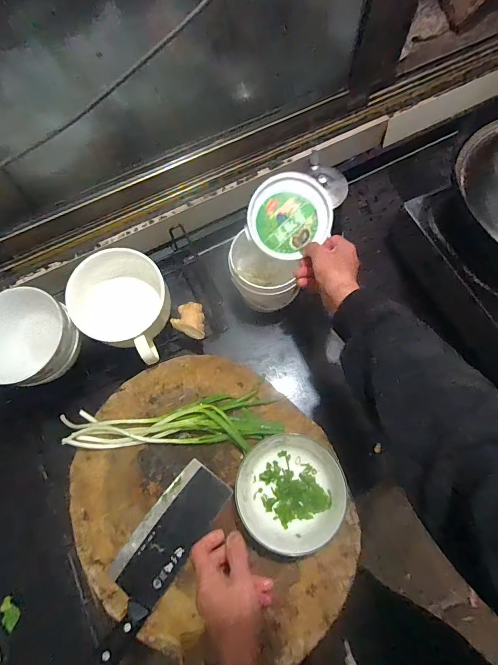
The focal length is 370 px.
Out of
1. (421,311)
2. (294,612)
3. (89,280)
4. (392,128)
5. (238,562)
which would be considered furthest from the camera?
(392,128)

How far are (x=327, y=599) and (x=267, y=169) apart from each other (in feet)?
2.213

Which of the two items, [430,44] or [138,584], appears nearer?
[138,584]

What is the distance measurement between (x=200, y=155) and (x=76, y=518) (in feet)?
2.016

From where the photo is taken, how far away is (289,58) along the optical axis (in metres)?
0.876

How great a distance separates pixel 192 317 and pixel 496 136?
20.69 inches

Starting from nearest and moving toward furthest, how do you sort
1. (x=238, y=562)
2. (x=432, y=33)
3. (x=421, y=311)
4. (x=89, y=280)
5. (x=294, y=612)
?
(x=238, y=562) → (x=294, y=612) → (x=89, y=280) → (x=421, y=311) → (x=432, y=33)

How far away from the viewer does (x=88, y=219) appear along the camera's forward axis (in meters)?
0.632

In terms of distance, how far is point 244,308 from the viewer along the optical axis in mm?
693

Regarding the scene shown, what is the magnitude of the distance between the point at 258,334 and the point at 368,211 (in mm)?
354

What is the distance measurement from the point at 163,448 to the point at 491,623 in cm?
56.7

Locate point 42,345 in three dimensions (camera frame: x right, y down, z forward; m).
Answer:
(-0.313, 0.019, 0.555)

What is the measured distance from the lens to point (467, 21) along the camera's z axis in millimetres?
780

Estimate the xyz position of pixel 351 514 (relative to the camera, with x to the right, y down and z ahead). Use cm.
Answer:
(14.1, 25.0, 50.5)

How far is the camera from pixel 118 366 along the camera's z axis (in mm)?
655

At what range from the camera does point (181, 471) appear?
541 mm

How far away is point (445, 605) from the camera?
23.48 inches

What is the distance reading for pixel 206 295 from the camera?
0.696 m

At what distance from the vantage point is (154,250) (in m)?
0.649

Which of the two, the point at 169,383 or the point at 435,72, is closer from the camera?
the point at 169,383

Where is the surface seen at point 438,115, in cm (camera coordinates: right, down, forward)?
(57.7, -65.9, 111.6)

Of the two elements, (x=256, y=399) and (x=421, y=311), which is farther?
(x=421, y=311)

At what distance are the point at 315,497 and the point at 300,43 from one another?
38.13 inches
